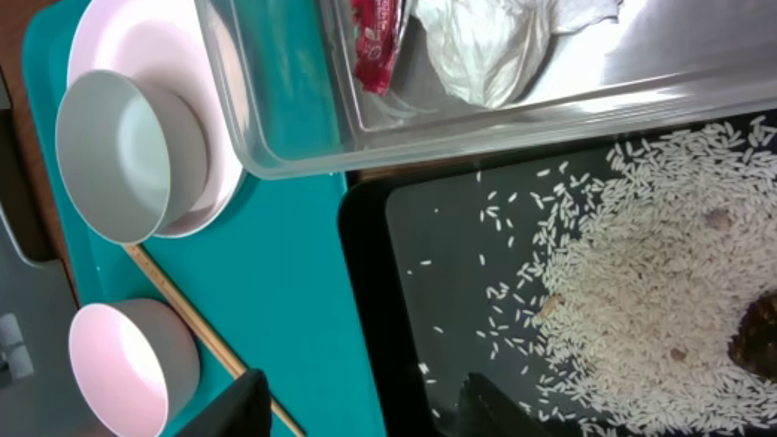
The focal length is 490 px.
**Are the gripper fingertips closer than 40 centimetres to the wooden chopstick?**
Yes.

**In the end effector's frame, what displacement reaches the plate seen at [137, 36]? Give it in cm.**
Left 16.9 centimetres; up 4.7 centimetres; forward 31.1 centimetres.

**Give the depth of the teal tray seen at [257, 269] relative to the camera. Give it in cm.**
35.7 centimetres.

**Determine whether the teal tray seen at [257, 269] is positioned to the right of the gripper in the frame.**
No.

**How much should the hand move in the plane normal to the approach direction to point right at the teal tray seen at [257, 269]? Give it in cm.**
Left 7.8 centimetres; down 11.0 centimetres.

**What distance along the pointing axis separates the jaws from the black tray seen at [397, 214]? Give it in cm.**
19.7 centimetres.

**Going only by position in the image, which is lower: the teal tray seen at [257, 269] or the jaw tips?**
The jaw tips.

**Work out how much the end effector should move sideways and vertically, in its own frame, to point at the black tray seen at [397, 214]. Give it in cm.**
Right 2.1 centimetres; down 4.7 centimetres.

